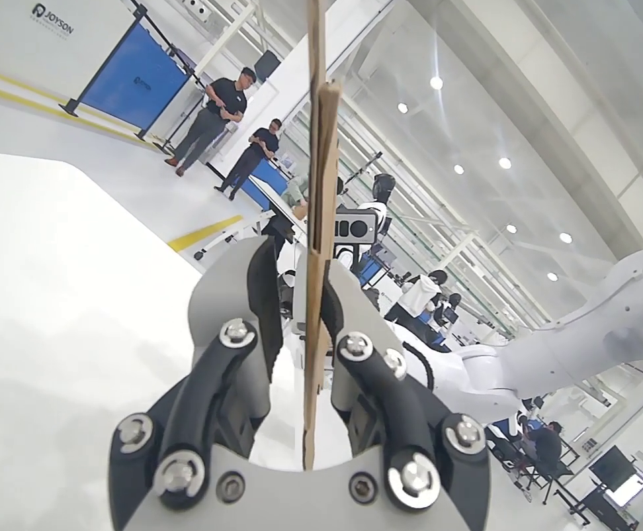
The depth of the point at <178, 24> exceeds that of the point at <67, 150> by 2.15 meters.
The point at <366, 212> is at a depth of 0.33 meters.
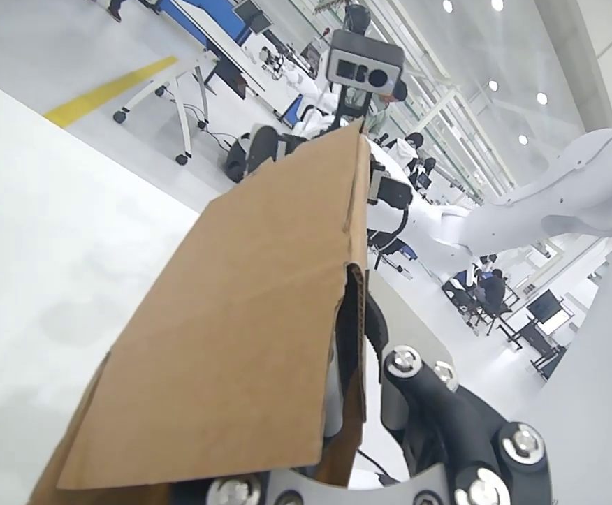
The depth of the point at <10, 54> exceeds that of the point at <292, 380> by 1.82 meters.
The point at <172, 420> is at a depth of 0.07 meters.
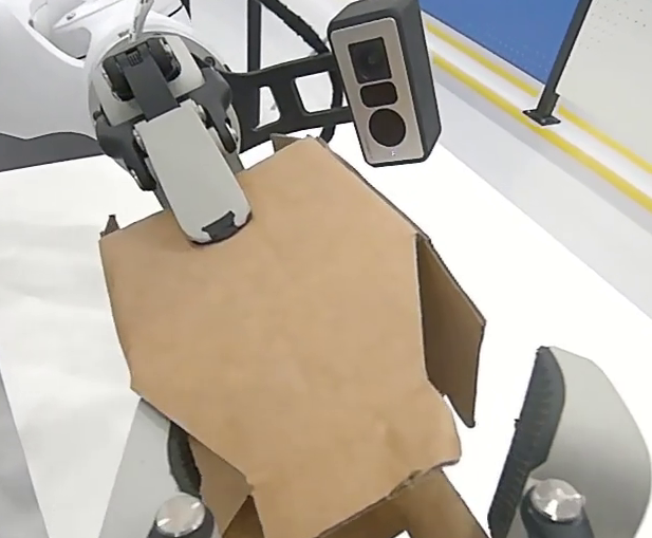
The depth of the point at <484, 489> exceeds that of the point at <272, 428> by 0.24 meters.
The point at <171, 148> is at a depth of 0.18 meters.
